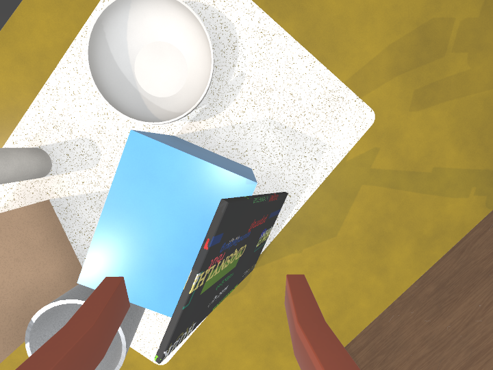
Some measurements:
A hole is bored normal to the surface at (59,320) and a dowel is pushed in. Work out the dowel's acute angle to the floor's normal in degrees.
84

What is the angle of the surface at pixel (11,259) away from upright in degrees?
0

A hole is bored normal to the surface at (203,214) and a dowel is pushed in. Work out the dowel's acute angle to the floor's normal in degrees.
0

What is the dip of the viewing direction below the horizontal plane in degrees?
81

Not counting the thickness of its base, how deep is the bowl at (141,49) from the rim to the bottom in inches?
1.2

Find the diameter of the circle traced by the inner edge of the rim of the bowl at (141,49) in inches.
4.3

